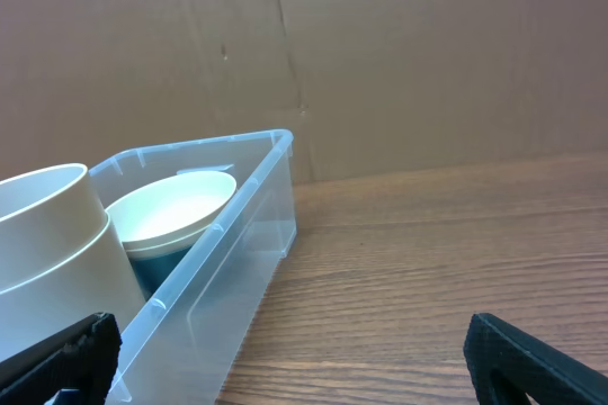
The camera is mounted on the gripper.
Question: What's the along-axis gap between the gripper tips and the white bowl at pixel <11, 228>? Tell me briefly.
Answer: 106 mm.

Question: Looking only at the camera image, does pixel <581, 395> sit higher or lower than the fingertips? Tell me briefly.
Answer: In the camera image, pixel <581, 395> appears lower than the fingertips.

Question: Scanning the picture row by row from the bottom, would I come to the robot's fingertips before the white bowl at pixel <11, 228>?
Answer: Yes.

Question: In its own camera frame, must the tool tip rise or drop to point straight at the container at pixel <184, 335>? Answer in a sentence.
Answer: That's a move down.

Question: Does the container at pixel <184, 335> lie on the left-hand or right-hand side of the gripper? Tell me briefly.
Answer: Left, judging by the image.

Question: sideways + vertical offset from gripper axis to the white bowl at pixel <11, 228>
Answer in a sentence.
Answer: It's 156 mm to the left and 28 mm down.

